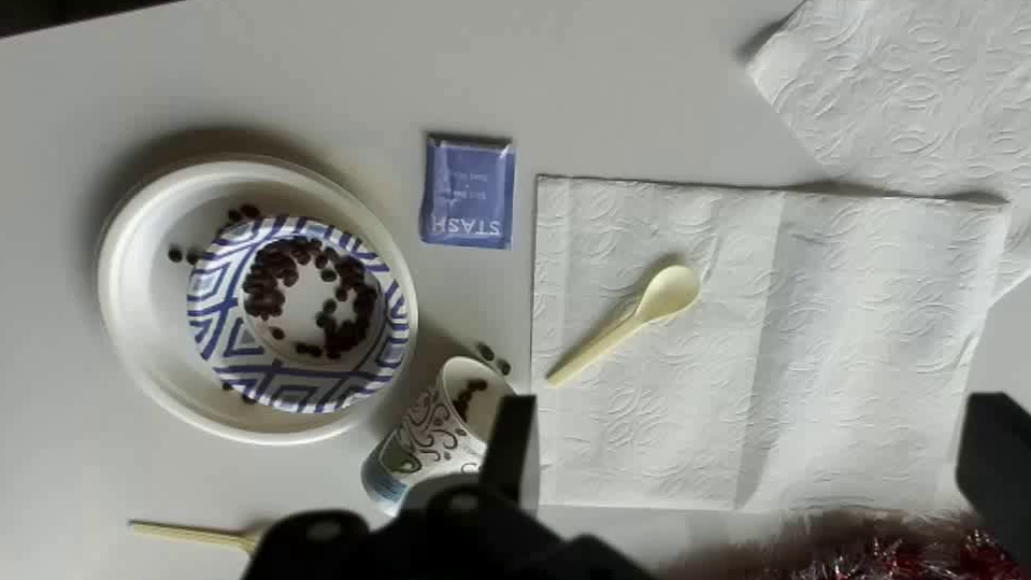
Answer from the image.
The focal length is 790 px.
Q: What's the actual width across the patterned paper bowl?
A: 6.0 inches.
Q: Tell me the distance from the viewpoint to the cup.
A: 22.3 inches.
